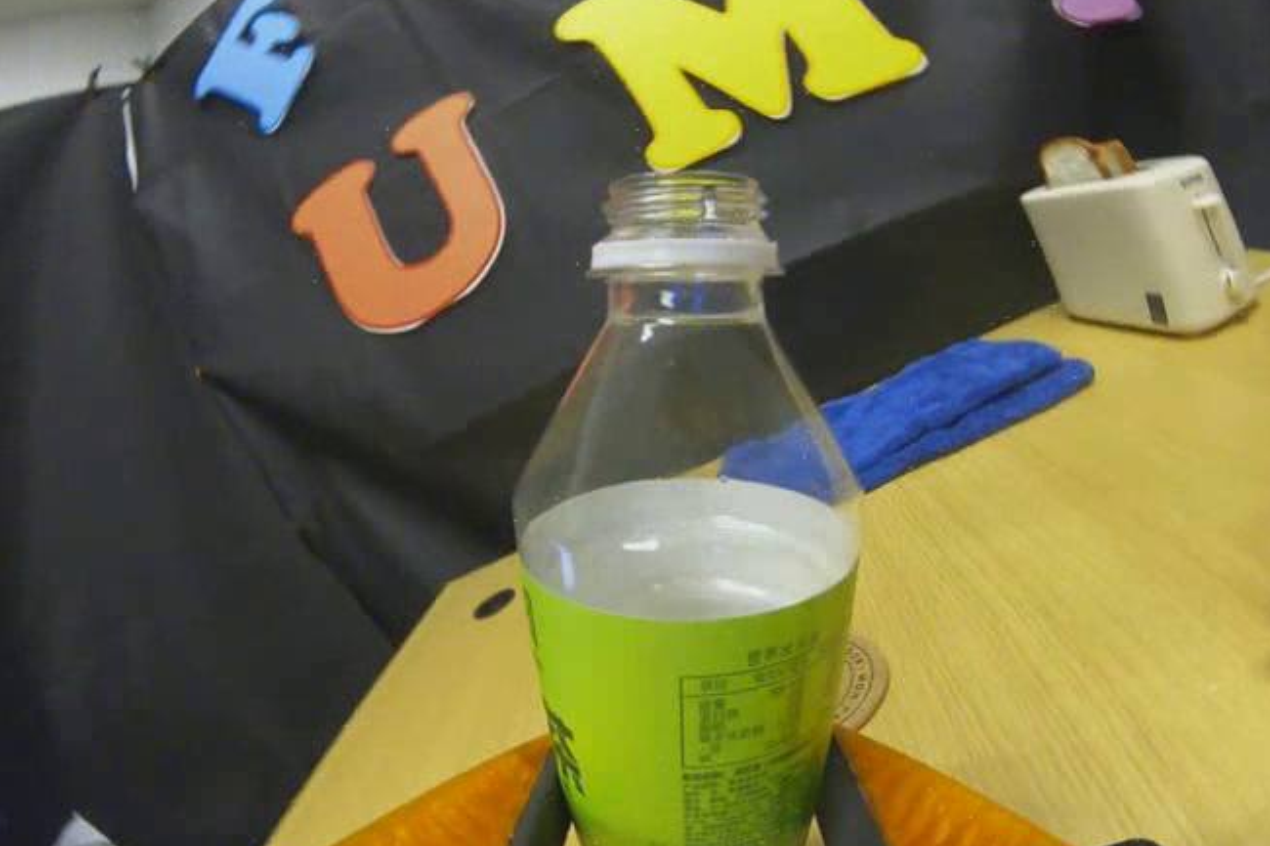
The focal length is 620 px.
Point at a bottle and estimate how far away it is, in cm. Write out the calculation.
Pixel: (690, 491)
Opposite edges: (520, 557), (856, 557)
Apparent span = 856 - 520 = 336 px
Real span ≈ 5.5 cm
Depth = focal length * real span / apparent span = 620 * 5.5 / 336 = 10.1 cm
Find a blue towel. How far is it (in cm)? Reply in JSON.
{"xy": [975, 383], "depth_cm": 44.1}
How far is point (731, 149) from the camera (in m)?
0.530
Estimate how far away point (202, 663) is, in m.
0.596
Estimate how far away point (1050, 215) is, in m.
0.451
